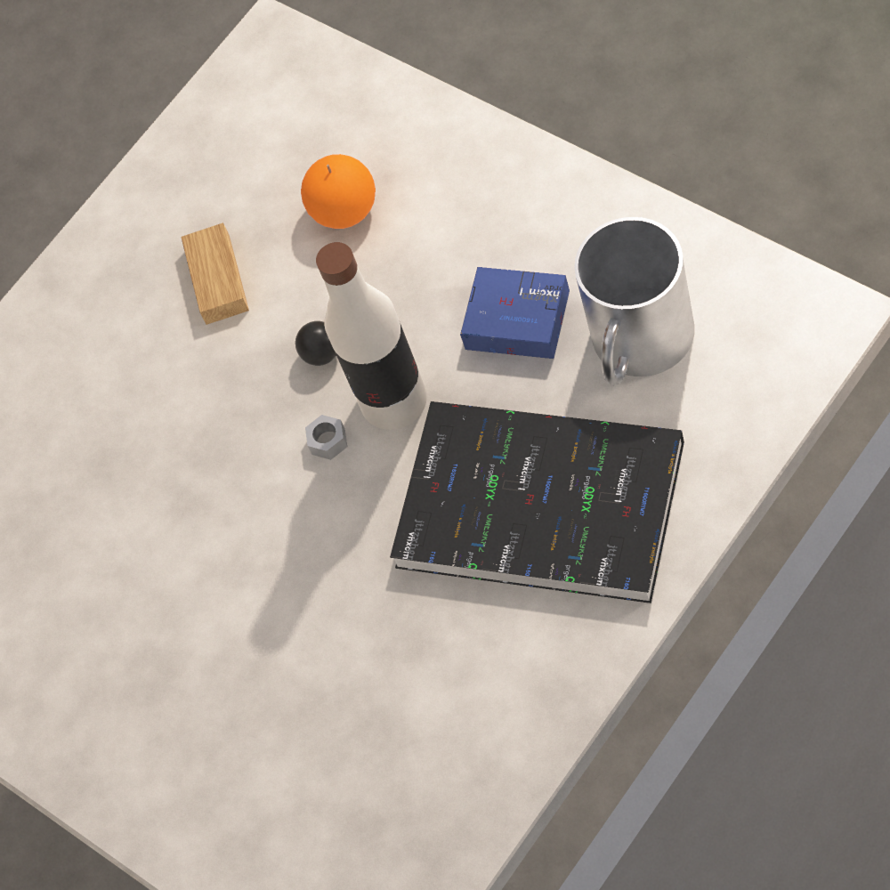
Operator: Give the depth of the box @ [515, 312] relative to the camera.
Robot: 2.00 m, roughly.
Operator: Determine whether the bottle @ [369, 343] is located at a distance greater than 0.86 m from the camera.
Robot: yep
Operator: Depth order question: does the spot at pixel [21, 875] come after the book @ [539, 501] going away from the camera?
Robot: yep
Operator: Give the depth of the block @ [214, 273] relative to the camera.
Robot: Roughly 2.09 m.
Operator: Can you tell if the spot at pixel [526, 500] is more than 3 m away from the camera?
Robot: nope
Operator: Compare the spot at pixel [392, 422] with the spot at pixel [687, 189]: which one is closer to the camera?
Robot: The nearer one is the spot at pixel [392, 422].
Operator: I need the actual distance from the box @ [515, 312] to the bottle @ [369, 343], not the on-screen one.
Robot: Approximately 0.18 m.
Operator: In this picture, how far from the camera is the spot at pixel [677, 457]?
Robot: Approximately 1.93 m.
